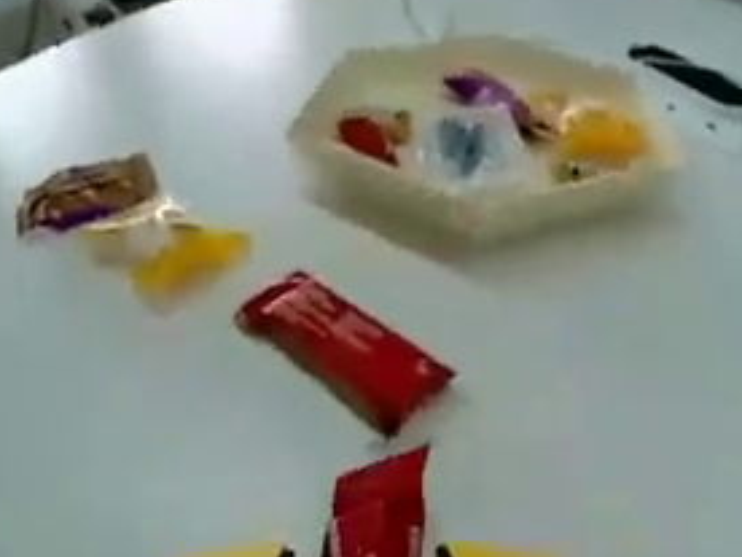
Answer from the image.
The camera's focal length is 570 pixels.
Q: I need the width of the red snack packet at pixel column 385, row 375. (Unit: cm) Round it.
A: about 3 centimetres
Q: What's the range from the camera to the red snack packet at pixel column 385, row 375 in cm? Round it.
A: about 18 centimetres
